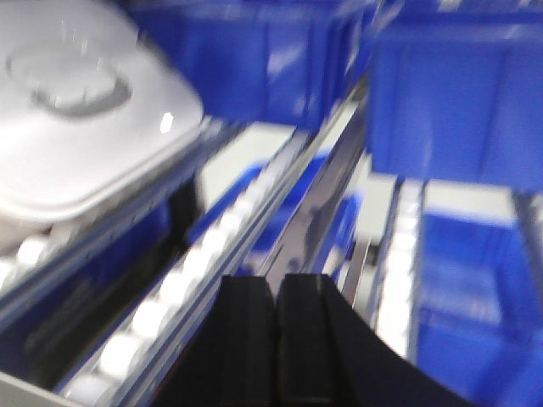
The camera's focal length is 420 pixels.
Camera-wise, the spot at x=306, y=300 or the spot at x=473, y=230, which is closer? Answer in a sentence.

The spot at x=306, y=300 is closest.

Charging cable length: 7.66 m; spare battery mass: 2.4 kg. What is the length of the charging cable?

The charging cable is 7.66 m long.

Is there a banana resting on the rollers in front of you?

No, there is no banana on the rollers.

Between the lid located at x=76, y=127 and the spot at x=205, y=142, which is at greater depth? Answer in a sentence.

The spot at x=205, y=142 is deeper.

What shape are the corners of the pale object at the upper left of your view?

The corner that can be seen is rounded.

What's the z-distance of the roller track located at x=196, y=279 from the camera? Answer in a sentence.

I'd say 359mm.

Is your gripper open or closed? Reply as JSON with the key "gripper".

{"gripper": "closed"}

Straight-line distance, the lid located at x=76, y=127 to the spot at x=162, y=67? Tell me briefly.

~196mm

